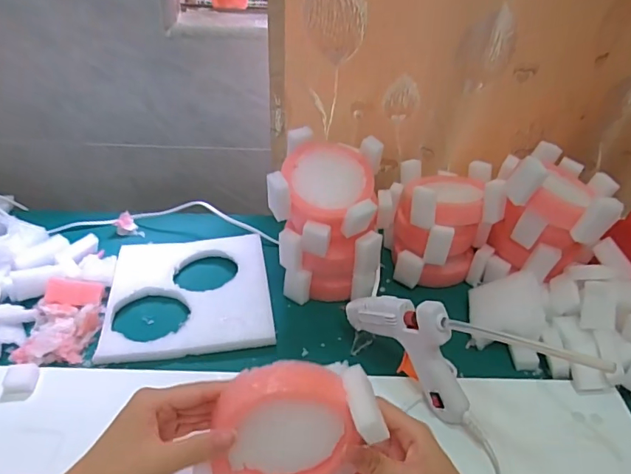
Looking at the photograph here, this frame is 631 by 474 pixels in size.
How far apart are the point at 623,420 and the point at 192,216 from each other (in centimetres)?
53.4

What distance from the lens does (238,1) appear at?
2.414 ft

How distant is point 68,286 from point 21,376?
0.12 metres

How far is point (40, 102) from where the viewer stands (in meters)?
0.76

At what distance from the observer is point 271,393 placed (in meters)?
0.31

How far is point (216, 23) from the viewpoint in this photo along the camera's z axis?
690 mm

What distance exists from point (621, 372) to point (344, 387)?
29.8 centimetres

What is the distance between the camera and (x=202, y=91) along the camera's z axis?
28.93 inches

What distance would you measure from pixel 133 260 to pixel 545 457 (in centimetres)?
47.9

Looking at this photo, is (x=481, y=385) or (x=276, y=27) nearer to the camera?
(x=481, y=385)

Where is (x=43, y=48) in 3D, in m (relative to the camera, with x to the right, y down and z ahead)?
(-0.402, -0.279, 0.726)

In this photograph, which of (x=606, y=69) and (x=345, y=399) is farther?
(x=606, y=69)

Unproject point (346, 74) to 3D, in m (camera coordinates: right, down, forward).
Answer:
(0.040, -0.210, 0.633)

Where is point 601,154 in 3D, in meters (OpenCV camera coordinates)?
(0.432, -0.124, 0.735)

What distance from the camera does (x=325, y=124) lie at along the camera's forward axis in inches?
26.64

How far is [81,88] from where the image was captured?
2.517 ft

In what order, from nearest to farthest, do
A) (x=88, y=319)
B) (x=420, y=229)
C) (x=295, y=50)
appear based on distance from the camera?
(x=88, y=319) < (x=420, y=229) < (x=295, y=50)

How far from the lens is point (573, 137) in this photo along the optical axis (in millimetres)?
710

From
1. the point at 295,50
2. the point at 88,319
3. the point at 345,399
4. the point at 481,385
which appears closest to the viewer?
the point at 345,399

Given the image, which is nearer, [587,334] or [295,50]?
[587,334]

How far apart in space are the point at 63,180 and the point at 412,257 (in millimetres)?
596

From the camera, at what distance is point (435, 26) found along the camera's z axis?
0.58 m

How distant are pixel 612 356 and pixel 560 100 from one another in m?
0.33
